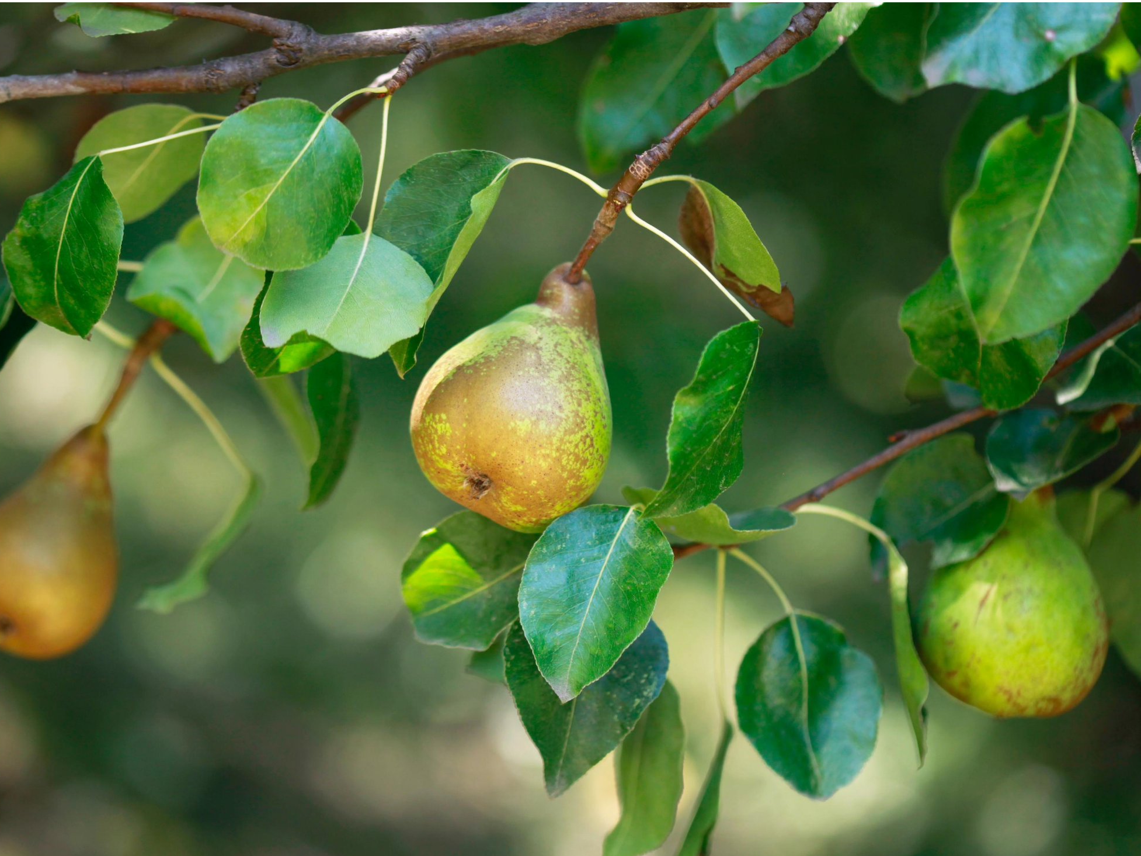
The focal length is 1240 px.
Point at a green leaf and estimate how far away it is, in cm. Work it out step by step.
Location: (440, 219)
Edge pixels: (397, 371), (465, 149)
Span in the image = √((465 - 397)² + (371 - 149)²) = 232 px
Physical span ≈ 7.2 cm
Depth = focal length × physical span / span in the image = 1240 × 7.2 / 232 = 38.5 cm
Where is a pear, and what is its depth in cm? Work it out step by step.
Location: (521, 410)
Edge pixels: (480, 513), (566, 266)
Span in the image = √((566 - 480)² + (513 - 266)²) = 262 px
Physical span ≈ 7.8 cm
Depth = focal length × physical span / span in the image = 1240 × 7.8 / 262 = 36.9 cm
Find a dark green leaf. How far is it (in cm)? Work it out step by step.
Location: (1043, 221)
Edge pixels: (985, 342), (1098, 113)
Span in the image = √((1098 - 985)² + (342 - 113)²) = 255 px
Physical span ≈ 6.9 cm
Depth = focal length × physical span / span in the image = 1240 × 6.9 / 255 = 33.6 cm
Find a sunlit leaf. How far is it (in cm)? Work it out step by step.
Location: (709, 423)
Edge pixels: (678, 513), (744, 322)
Span in the image = √((744 - 678)² + (513 - 322)²) = 202 px
Physical span ≈ 5.8 cm
Depth = focal length × physical span / span in the image = 1240 × 5.8 / 202 = 35.6 cm
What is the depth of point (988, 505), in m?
0.458
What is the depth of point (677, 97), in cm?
54.0
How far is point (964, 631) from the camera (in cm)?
43.8
